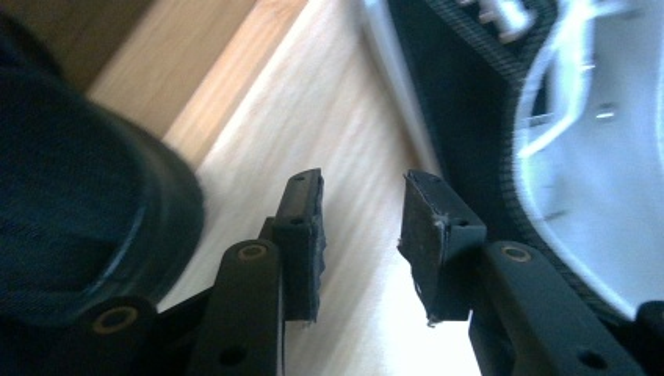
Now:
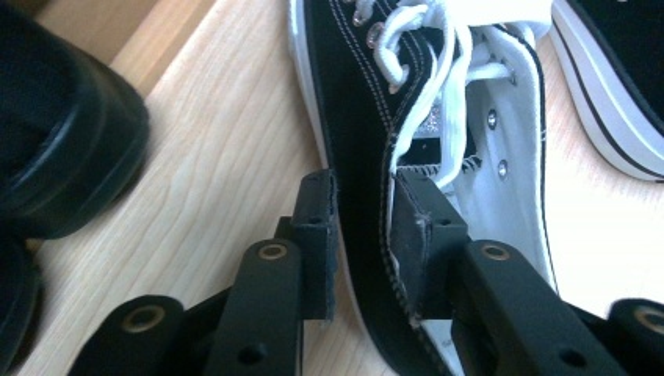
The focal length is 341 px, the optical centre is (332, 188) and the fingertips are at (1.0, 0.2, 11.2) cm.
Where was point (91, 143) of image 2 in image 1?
[154, 244]
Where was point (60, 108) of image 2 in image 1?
[125, 216]
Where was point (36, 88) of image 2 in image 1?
[105, 203]
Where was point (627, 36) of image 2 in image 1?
out of view
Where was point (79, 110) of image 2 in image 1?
[143, 214]
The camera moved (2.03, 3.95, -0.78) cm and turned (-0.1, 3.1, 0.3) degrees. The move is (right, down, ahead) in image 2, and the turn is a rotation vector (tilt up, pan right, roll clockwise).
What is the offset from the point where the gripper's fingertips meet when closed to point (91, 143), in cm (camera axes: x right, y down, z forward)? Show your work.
Match in image 1: (154, 244)
Lens distortion: small
With the camera's turn undone = (154, 244) rotated by (0.1, -3.1, -0.3) degrees = (130, 246)
Parallax in y = 246 − 143 = 103 px
Pixels from centre = 246 − 188 = 58 px
Depth = (focal length × move down − pixels from centre × move ahead) ÷ parallax = (341 × 3.95 − 58 × (-0.78)) ÷ 103 = (1346.95 − (-45.24)) ÷ 103 = 1392.19 ÷ 103 = 13.5 cm
Right of the camera = (x − centre x) × depth ÷ focal length = (91 − 332) × 13.5 ÷ 341 = -9.5 cm
Down from the camera = (y − centre y) × depth ÷ focal length = (143 − 188) × 13.5 ÷ 341 = -1.8 cm
From the fingertips = (right, down, depth) − fingertips = (-9.5, -1.8, 13.5) − (1.0, 0.2, 11.2) = (-10.5, -2.0, 2.3) cm
Would the fingertips close on that exact spot? no
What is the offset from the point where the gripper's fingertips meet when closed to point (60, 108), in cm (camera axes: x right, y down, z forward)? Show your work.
Match in image 1: (125, 216)
Lens distortion: small
With the camera's turn undone = (125, 216) rotated by (0.1, -3.1, -0.3) degrees = (99, 218)
Parallax in y = 218 − 108 = 110 px
Pixels from centre = 218 − 188 = 30 px
Depth = (focal length × move down − pixels from centre × move ahead) ÷ parallax = (341 × 3.95 − 30 × (-0.78)) ÷ 110 = (1346.95 − (-23.4)) ÷ 110 = 1370.35 ÷ 110 = 12.5 cm
Right of the camera = (x − centre x) × depth ÷ focal length = (60 − 332) × 12.5 ÷ 341 = -10.0 cm
Down from the camera = (y − centre y) × depth ÷ focal length = (108 − 188) × 12.5 ÷ 341 = -2.9 cm
From the fingertips = (right, down, depth) − fingertips = (-10.0, -2.9, 12.5) − (1.0, 0.2, 11.2) = (-11.0, -3.1, 1.3) cm
Would the fingertips close on that exact spot? no
